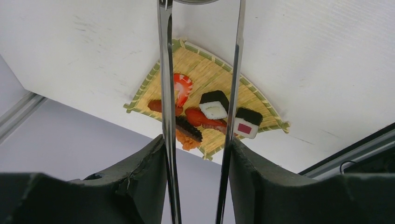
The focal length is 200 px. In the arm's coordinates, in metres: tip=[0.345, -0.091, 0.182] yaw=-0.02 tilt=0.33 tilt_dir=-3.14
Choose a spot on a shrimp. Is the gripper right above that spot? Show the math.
Shrimp: at (182, 86)
Going straight down, the gripper lands at: (240, 35)
Gap right in the image ≈ -0.076 m
Gap up in the image ≈ -0.092 m
Image right, in the arm's axes = (cos(yaw), sin(yaw)) = (cos(-0.02), sin(-0.02)) = (1.000, -0.020)
Image up, in the arm's axes = (-sin(yaw), cos(yaw)) = (0.020, 1.000)
Move = gap right * image right + gap up * image up = -0.076 * (1.000, -0.020) + (-0.092) * (0.020, 1.000) = (-0.078, -0.090) m
New position = tip + move = (0.345, -0.091) + (-0.078, -0.090) = (0.267, -0.181) m
Distance to move = sqrt((-0.078)^2 + (-0.090)^2) = 0.119 m
Lined up (within 0.02 m)? 0.119 >= 0.02, so no
